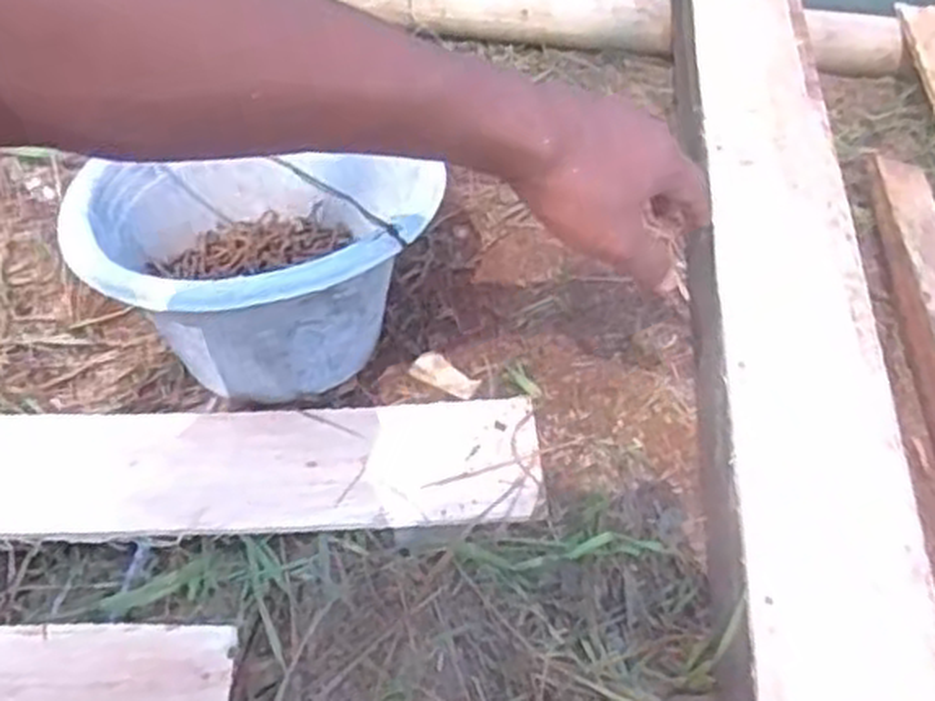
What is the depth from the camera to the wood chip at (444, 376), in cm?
74.3
